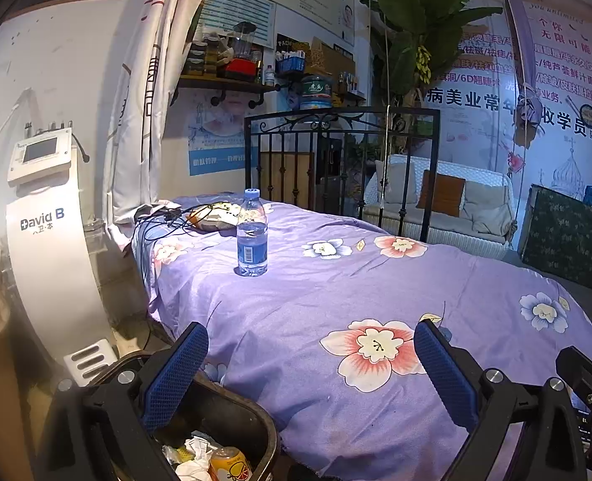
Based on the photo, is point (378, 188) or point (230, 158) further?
point (378, 188)

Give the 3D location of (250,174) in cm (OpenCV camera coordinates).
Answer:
(-32.5, -47.1, 178.0)

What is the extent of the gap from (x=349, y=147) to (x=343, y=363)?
8.467ft

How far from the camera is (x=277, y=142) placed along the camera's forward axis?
153.6cm

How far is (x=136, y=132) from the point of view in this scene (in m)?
0.861

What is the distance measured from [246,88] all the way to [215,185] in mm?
680

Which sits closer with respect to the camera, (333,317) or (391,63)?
(333,317)

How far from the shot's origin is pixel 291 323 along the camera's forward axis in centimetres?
38.7

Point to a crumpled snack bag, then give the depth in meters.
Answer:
(214, 217), 0.778 meters

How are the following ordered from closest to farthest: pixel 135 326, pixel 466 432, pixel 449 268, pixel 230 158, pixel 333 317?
1. pixel 466 432
2. pixel 333 317
3. pixel 449 268
4. pixel 135 326
5. pixel 230 158

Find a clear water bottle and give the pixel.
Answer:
(252,235)

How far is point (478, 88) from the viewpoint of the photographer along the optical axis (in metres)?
1.836

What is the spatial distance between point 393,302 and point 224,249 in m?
0.448

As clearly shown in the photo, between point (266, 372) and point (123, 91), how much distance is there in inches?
47.97

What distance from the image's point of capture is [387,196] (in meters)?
1.949

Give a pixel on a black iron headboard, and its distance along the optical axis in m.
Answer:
(340, 154), 2.001 m

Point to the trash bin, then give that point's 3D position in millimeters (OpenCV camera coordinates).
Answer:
(265,425), at (-41, 226, 256)

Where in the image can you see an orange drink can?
[231,472]

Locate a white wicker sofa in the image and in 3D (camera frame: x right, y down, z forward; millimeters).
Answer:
(457,236), at (975, -33, 1346)

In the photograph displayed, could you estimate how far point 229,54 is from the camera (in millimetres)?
1220

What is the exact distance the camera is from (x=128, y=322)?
1251mm

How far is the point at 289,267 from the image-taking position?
1.973 feet

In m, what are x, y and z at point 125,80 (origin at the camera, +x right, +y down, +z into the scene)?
(-0.771, -0.716, 0.790)
